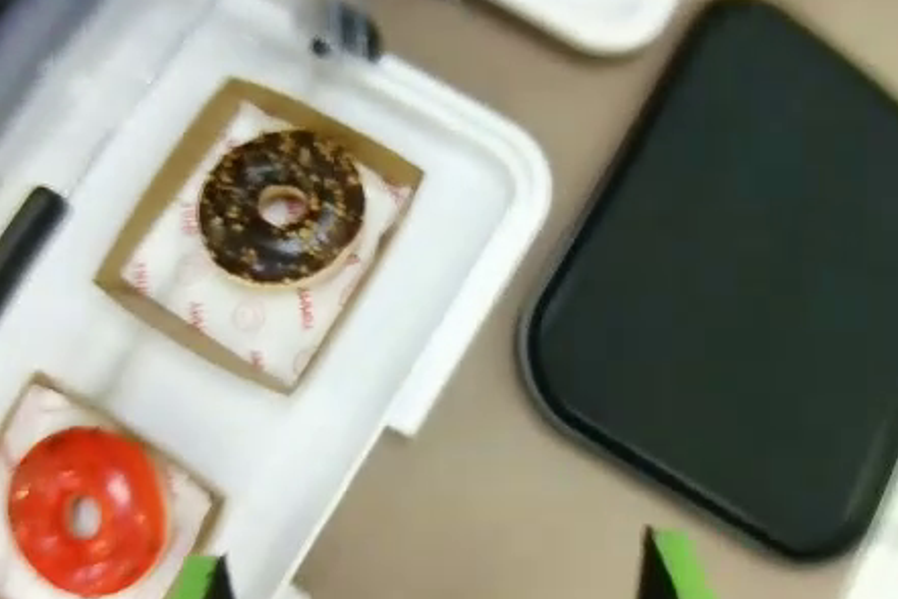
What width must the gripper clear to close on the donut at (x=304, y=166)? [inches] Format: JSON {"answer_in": 3}
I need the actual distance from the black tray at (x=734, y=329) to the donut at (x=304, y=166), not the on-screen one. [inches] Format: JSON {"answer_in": 11}
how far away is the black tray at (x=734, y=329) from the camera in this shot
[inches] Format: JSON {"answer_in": 16}
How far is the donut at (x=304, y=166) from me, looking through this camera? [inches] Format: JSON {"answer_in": 15}
